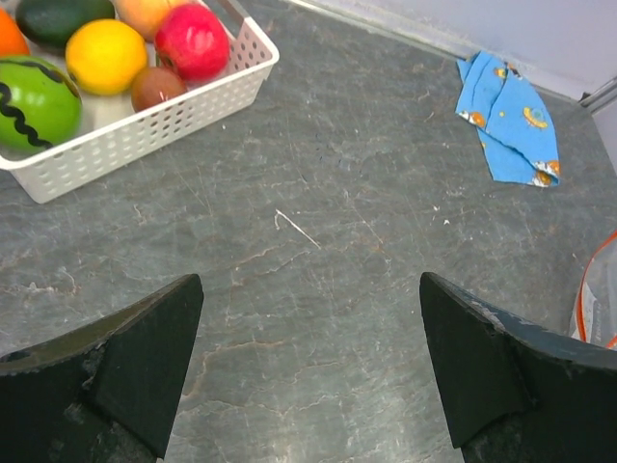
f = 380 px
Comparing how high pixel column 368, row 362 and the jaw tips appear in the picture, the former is lower.
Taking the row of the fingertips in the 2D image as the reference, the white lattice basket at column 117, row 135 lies above it.
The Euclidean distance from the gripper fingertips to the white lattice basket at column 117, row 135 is 27.2 cm.
